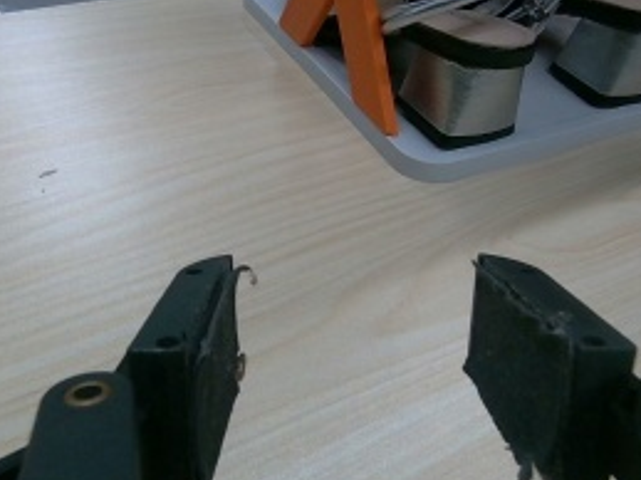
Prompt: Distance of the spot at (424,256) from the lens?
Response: 24.0 centimeters

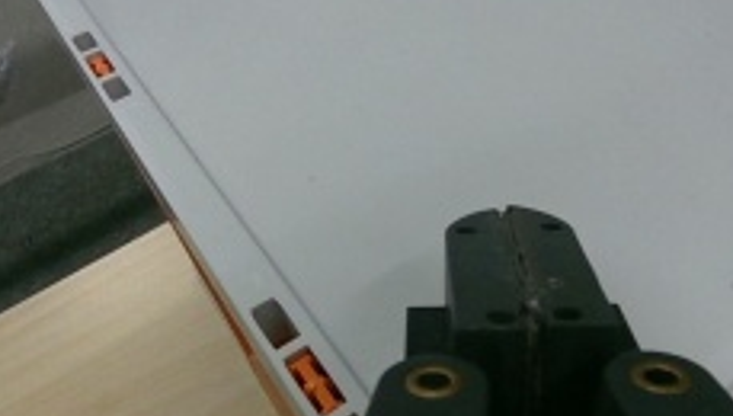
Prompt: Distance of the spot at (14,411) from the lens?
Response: 32.3 centimeters

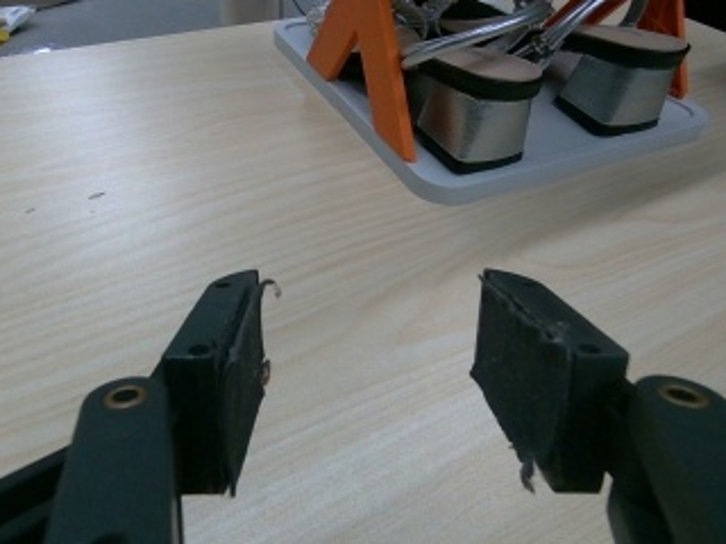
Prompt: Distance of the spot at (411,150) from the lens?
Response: 28.2 centimeters

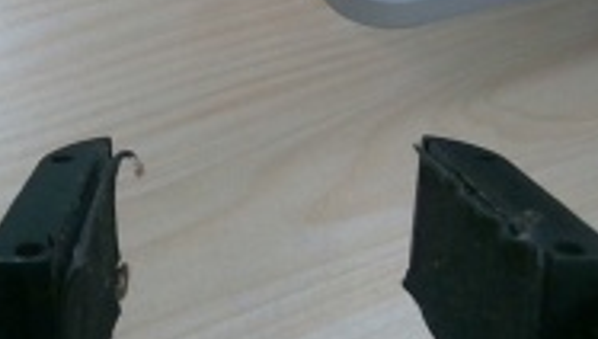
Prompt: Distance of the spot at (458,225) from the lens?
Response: 9.2 centimeters

